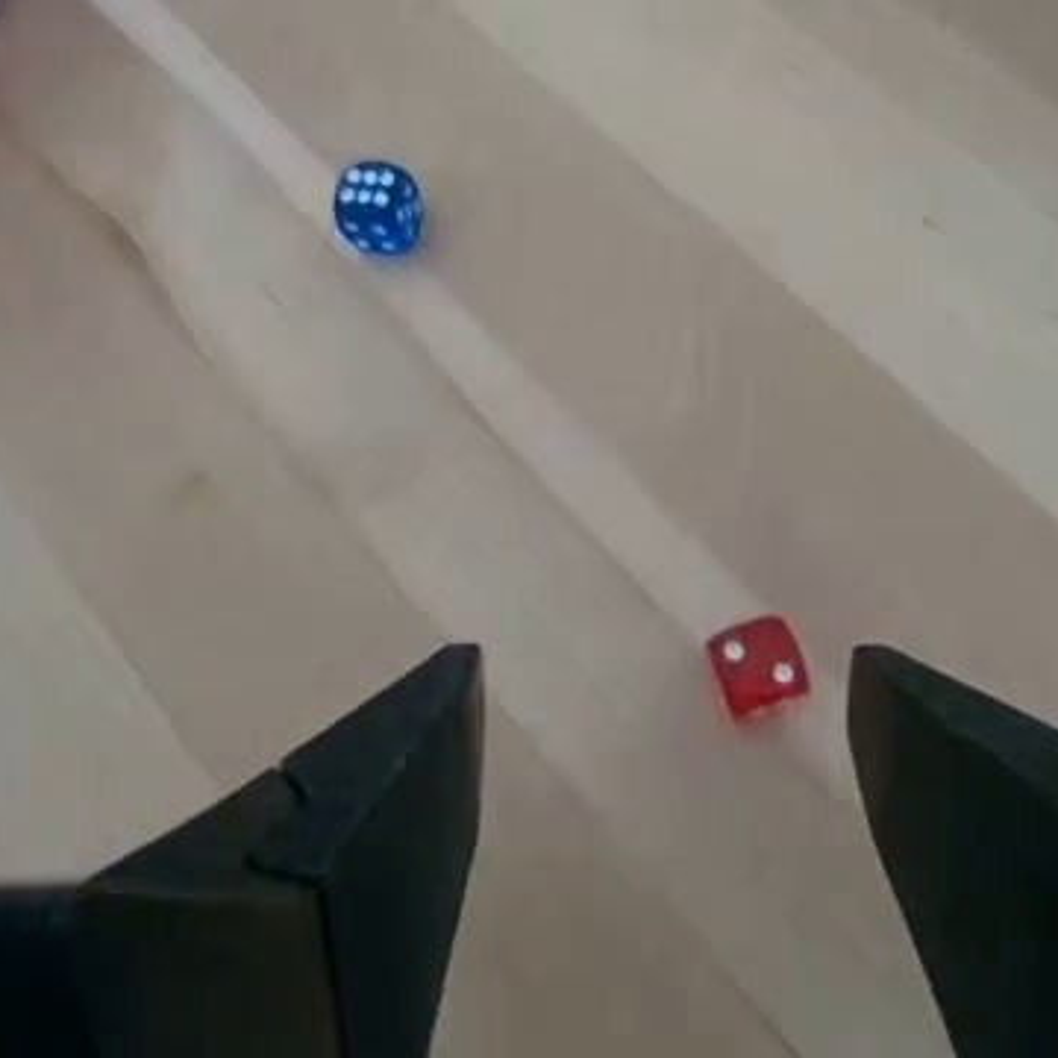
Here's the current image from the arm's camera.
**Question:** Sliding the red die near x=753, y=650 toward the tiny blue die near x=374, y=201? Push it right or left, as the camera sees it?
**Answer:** left

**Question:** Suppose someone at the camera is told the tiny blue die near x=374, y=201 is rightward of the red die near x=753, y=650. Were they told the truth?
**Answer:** no

